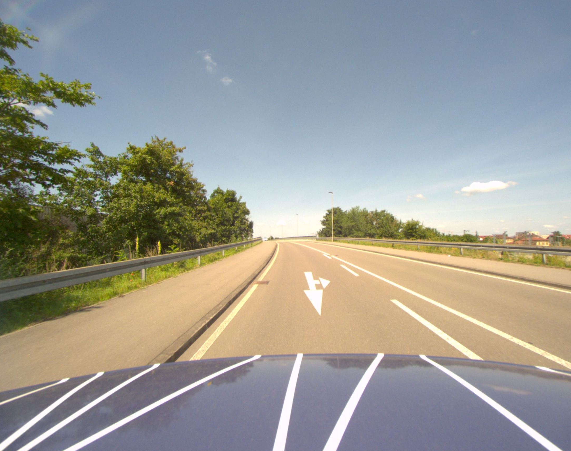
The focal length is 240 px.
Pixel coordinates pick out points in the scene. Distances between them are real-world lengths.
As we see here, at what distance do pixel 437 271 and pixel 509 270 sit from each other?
253cm

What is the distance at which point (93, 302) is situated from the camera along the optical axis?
535cm

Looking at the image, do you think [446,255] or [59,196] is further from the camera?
[446,255]

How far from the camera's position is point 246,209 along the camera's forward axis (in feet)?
155

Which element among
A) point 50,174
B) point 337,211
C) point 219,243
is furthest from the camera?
point 337,211

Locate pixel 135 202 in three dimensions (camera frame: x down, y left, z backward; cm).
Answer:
(-97, 648, -1092)

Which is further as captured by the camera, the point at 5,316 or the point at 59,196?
the point at 59,196

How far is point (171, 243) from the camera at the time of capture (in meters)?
12.7

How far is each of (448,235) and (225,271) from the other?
8301 cm

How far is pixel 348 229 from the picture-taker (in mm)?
36618

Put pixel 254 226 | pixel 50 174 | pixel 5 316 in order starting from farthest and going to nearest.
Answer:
pixel 254 226 → pixel 50 174 → pixel 5 316

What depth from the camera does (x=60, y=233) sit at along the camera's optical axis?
7.58 metres

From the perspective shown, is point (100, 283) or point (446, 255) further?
point (446, 255)

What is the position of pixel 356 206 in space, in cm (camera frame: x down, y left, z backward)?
(-300, -1185, -3850)

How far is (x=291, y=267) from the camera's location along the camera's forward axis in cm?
1130

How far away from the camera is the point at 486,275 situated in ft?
25.2

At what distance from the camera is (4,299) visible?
376cm

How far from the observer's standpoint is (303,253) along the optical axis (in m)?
19.6

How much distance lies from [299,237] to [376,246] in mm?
50776

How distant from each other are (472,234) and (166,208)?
92696mm

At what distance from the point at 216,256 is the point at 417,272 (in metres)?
10.5

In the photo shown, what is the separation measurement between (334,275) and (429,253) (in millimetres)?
9435

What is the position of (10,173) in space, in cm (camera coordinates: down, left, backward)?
(-142, 759, -724)
